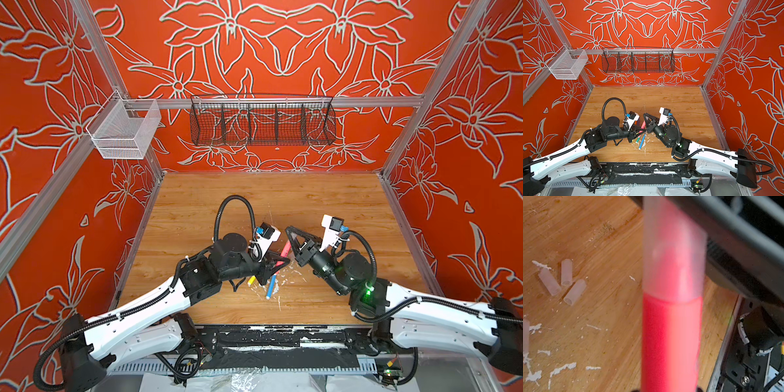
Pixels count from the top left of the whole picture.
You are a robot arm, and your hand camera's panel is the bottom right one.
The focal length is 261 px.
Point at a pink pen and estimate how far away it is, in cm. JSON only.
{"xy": [670, 352], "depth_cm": 6.9}
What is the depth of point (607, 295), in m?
0.40
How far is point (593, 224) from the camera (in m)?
0.47
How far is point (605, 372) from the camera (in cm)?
33.0
